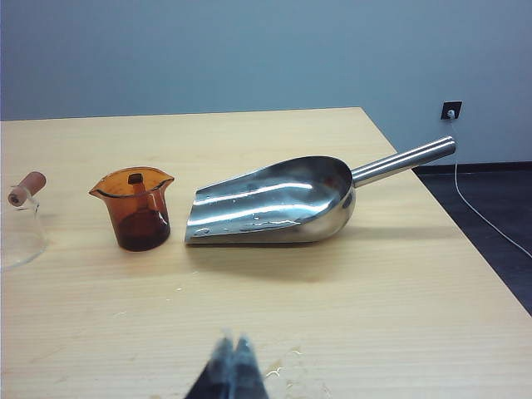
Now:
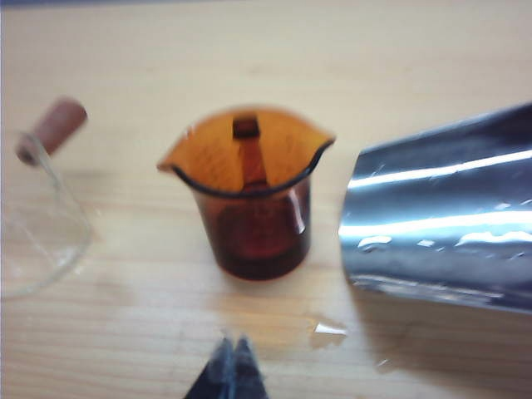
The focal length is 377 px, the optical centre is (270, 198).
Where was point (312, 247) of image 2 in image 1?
[170, 235]
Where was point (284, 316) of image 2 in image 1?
[152, 261]
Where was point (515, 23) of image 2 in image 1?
[314, 129]
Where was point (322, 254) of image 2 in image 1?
[175, 238]
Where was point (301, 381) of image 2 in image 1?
[156, 281]
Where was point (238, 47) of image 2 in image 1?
[145, 146]
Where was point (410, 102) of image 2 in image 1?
[241, 171]
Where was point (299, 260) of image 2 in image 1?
[163, 240]
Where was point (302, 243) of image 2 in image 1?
[165, 229]
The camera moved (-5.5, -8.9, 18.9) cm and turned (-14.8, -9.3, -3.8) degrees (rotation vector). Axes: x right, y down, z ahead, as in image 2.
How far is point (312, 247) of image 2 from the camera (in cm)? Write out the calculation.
In image 1: (170, 235)
Lens distortion: small
Without the rotation = (170, 235) rotated by (14.8, 9.3, 3.8) degrees = (234, 133)
Shift in y = 133 - 247 = -114 px
Pixels from centre = 133 - 198 = -65 px
Depth = (focal length × move down - pixels from centre × move ahead) / shift = (377 × (-8.9) - (-65) × 18.9) / (-114) = (-3355.3 - (-1228.5)) / (-114) = -2126.8 / (-114) = 18.7 cm
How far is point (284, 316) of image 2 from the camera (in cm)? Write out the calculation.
In image 1: (152, 261)
Lens distortion: small
Without the rotation = (152, 261) rotated by (14.8, 9.3, 3.8) degrees = (217, 157)
Shift in y = 157 - 316 = -159 px
Pixels from centre = 157 - 198 = -41 px
Depth = (focal length × move down - pixels from centre × move ahead) / shift = (377 × (-8.9) - (-41) × 18.9) / (-159) = (-3355.3 - (-774.9)) / (-159) = -2580.4 / (-159) = 16.2 cm
